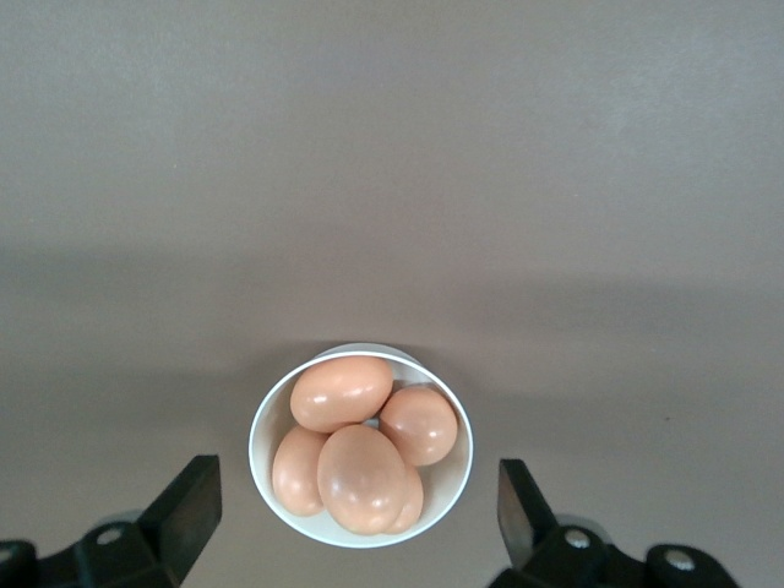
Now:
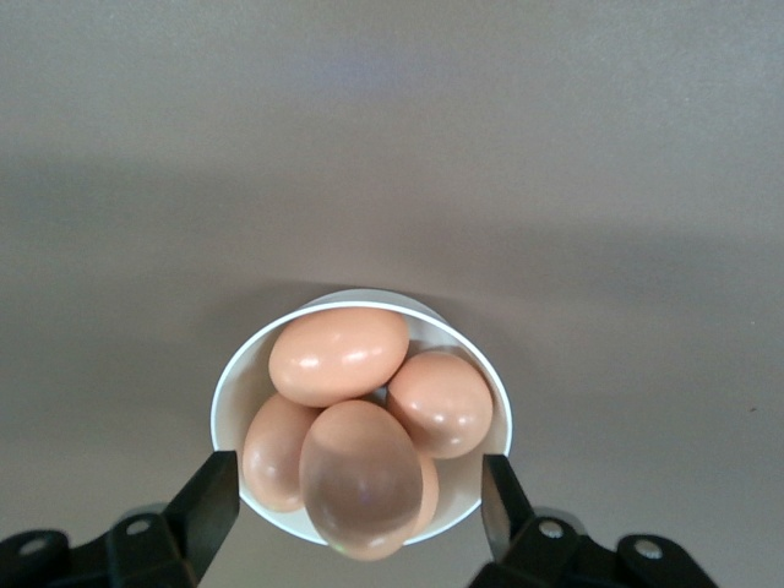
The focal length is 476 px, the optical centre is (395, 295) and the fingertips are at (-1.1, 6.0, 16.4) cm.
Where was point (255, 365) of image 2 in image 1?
[280, 405]
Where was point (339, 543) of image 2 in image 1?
[350, 539]
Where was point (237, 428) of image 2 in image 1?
[267, 452]
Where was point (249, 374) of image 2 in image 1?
[276, 411]
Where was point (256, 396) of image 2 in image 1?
[282, 428]
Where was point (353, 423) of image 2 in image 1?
[354, 441]
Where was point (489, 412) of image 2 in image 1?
[454, 429]
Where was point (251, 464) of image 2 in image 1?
[280, 480]
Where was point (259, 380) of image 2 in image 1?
[283, 415]
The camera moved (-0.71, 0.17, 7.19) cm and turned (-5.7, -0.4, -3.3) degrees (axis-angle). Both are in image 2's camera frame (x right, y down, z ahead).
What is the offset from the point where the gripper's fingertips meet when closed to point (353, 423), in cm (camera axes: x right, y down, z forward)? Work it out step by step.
In image 1: (354, 441)
Lens distortion: small
Without the rotation = (354, 441) rotated by (5.7, 0.4, 3.3) degrees = (352, 388)
Shift in y = 388 - 423 = -35 px
Pixels from centre = 388 - 295 = 93 px
Depth = (focal length * move down - pixels from centre * move ahead) / shift = (476 * 0.17 - 93 * 7.19) / (-35) = (80.92 - 668.67) / (-35) = -587.75 / (-35) = 16.8 cm
Right of the camera = (x - centre x) * depth / focal length = (353 - 395) * 16.8 / 476 = -1.5 cm
Down from the camera = (y - centre y) * depth / focal length = (423 - 295) * 16.8 / 476 = 4.5 cm
Offset = (right, down, depth) - fingertips = (-1.5, 4.5, 16.8) - (-1.1, 6.0, 16.4) = (-0.4, -1.5, 0.4) cm
Between the fingers? maybe
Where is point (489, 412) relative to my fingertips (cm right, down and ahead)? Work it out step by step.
In image 1: (454, 429)
Lens distortion: small
Without the rotation = (454, 429) rotated by (5.7, 0.4, 3.3) degrees = (450, 382)
Shift in x = 450 - 489 = -39 px
Pixels from centre = 450 - 395 = 55 px
Depth = (focal length * move right - pixels from centre * move ahead) / shift = (476 * (-0.71) - 55 * 7.19) / (-39) = (-337.96 - 395.45) / (-39) = -733.41 / (-39) = 18.8 cm
Right of the camera = (x - centre x) * depth / focal length = (489 - 395) * 18.8 / 476 = 3.7 cm
Down from the camera = (y - centre y) * depth / focal length = (412 - 295) * 18.8 / 476 = 4.6 cm
Offset = (right, down, depth) - fingertips = (3.7, 4.6, 18.8) - (-1.1, 6.0, 16.4) = (4.8, -1.4, 2.4) cm
Between the fingers? no
